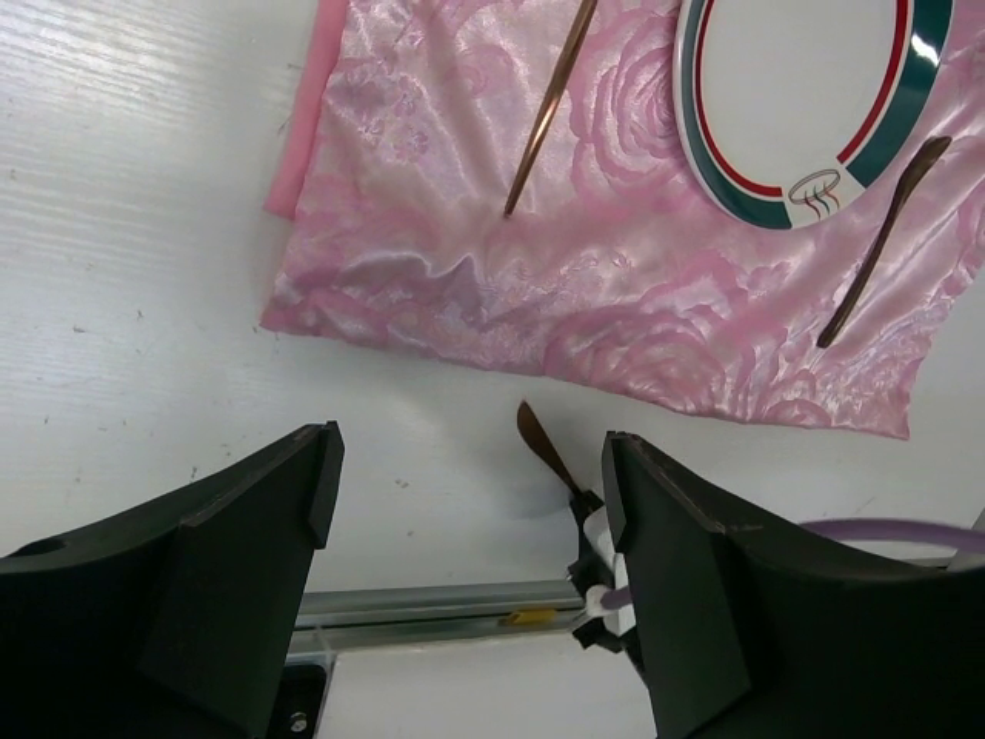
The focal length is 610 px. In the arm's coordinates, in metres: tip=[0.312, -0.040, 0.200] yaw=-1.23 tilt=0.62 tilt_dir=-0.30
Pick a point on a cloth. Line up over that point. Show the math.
Cloth: at (617, 285)
Where the gripper would land: (345, 282)
Error right in the picture ≈ 0.159 m
Error up in the picture ≈ -0.017 m
Picture right, in the arm's axes = (cos(yaw), sin(yaw)) = (cos(-1.23), sin(-1.23)) = (0.334, -0.942)
Picture up, in the arm's axes = (-sin(yaw), cos(yaw)) = (0.942, 0.334)
Move = error right × picture right + error up × picture up = 0.159 × (0.334, -0.942) + (-0.017) × (0.942, 0.334) = (0.037, -0.155) m
Target = tip + move = (0.312, -0.040) + (0.037, -0.155) = (0.349, -0.195) m
Length of the move = √(0.037² + (-0.155)²) = 0.159 m
Lined up already (within 0.02 m)? 0.159 ≥ 0.02, so no
